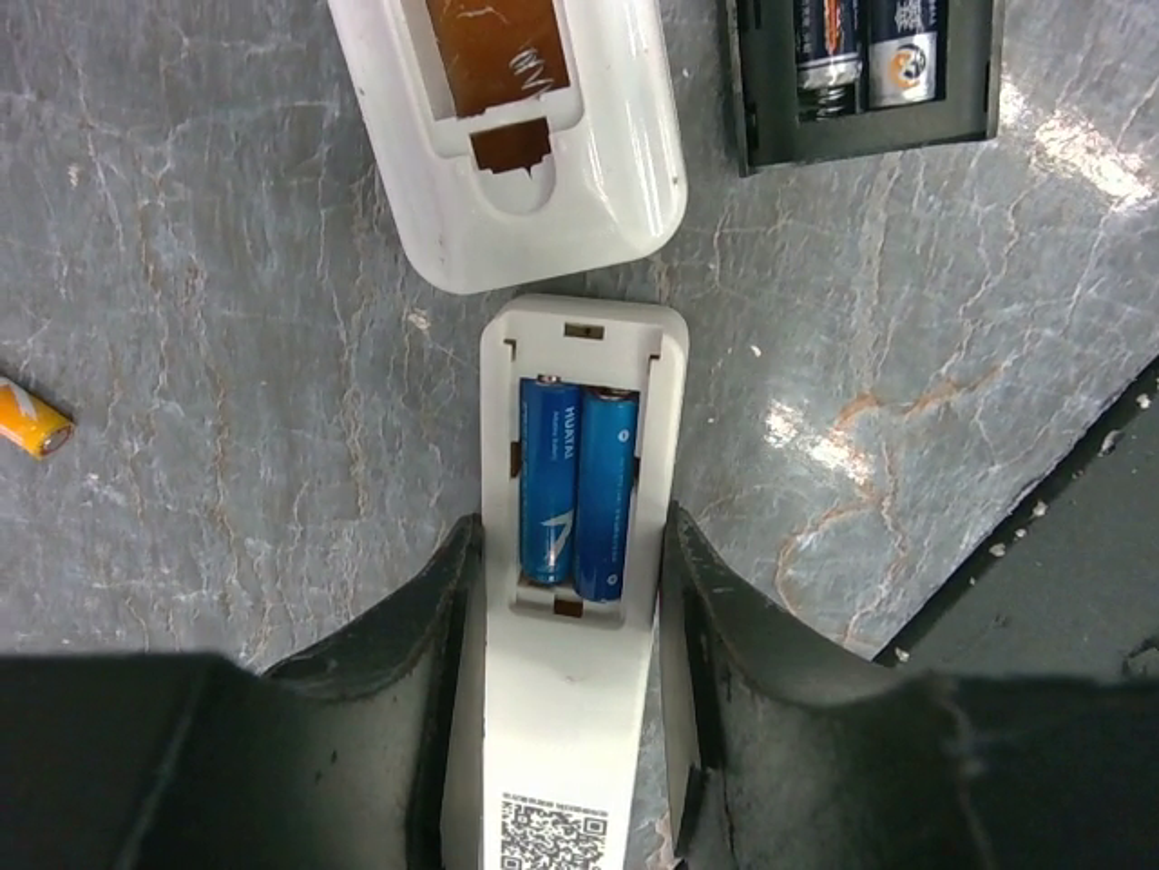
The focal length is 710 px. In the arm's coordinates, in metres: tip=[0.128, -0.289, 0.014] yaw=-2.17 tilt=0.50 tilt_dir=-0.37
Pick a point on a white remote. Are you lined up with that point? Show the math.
White remote: at (562, 724)
Where the gripper would land: (579, 529)
Error right in the picture ~ -0.003 m
Error up in the picture ~ -0.041 m
Picture right, in the arm's axes = (cos(yaw), sin(yaw)) = (cos(-2.17), sin(-2.17)) = (-0.564, -0.826)
Picture up, in the arm's axes = (-sin(yaw), cos(yaw)) = (0.826, -0.564)
Move = error right * picture right + error up * picture up = -0.003 * (-0.564, -0.826) + (-0.041) * (0.826, -0.564) = (-0.032, 0.026) m
Target = tip + move = (0.128, -0.289) + (-0.032, 0.026) = (0.096, -0.263) m
Length of the move = sqrt((-0.032)**2 + 0.026**2) = 0.041 m
Lined up (within 0.02 m)? 0.041 >= 0.02, so no
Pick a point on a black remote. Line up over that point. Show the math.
Black remote: at (866, 55)
Where the gripper would land: (579, 529)
Error right in the picture ~ 0.045 m
Error up in the picture ~ 0.088 m
Picture right, in the arm's axes = (cos(yaw), sin(yaw)) = (cos(-2.17), sin(-2.17)) = (-0.564, -0.826)
Picture up, in the arm's axes = (-sin(yaw), cos(yaw)) = (0.826, -0.564)
Move = error right * picture right + error up * picture up = 0.045 * (-0.564, -0.826) + 0.088 * (0.826, -0.564) = (0.047, -0.087) m
Target = tip + move = (0.128, -0.289) + (0.047, -0.087) = (0.175, -0.376) m
Length of the move = sqrt(0.047**2 + (-0.087)**2) = 0.099 m
Lined up already (within 0.02 m)? 0.099 >= 0.02, so no
